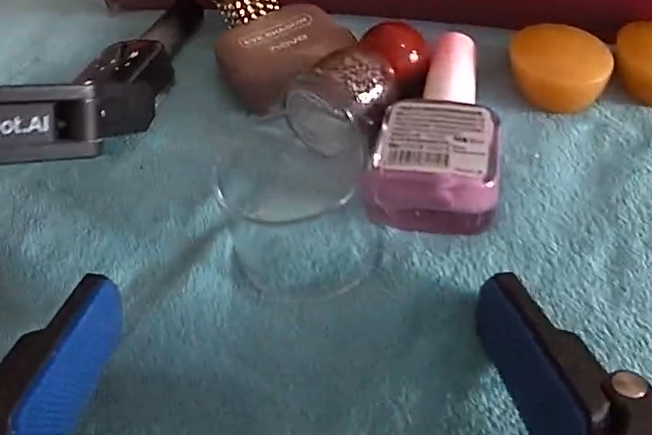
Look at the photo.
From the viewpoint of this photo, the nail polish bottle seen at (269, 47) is 0.19 m away.
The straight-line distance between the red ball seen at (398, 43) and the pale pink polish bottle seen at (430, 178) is 0.06 m.
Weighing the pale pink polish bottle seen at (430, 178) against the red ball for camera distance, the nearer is the pale pink polish bottle.
